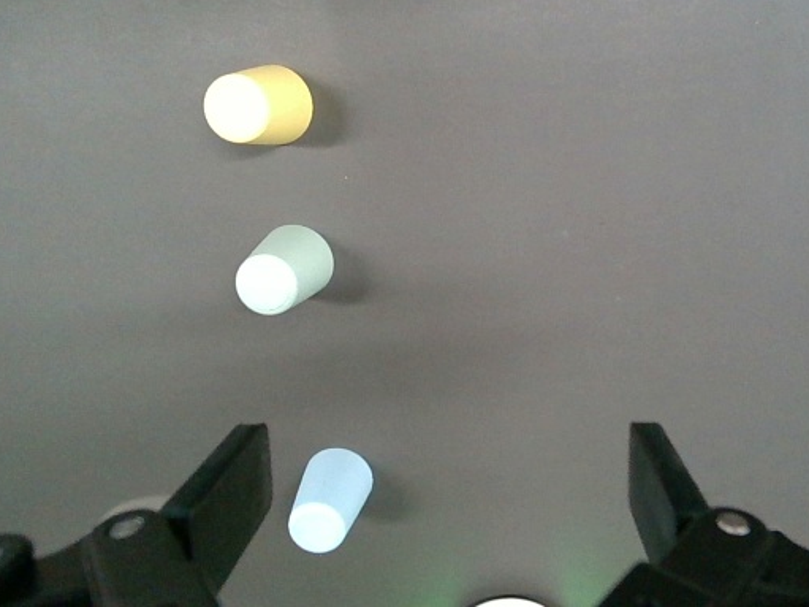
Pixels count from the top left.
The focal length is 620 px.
To grasp the blue cup, the gripper must open about 6.7 cm.
